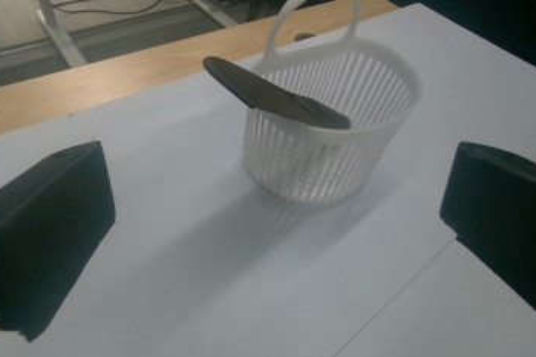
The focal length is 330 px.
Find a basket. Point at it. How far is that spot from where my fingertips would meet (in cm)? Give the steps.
Where the fingertips would meet: at (270, 169), depth ≈ 10.8 cm
Basket: at (311, 163), depth ≈ 23.3 cm
Forward = object depth - fingertip depth = 23.3 - 10.8 = 12.5 cm
Right of the fingertips ≈ 3.4 cm
Down from the fingertips ≈ -1.0 cm
Distance = √(forward² + right² + down²) = √(12.5² + 3.4² + (-1.0)²) = 13.0 cm
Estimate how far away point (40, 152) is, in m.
0.280
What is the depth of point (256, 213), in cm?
27.3
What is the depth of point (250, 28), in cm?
49.5
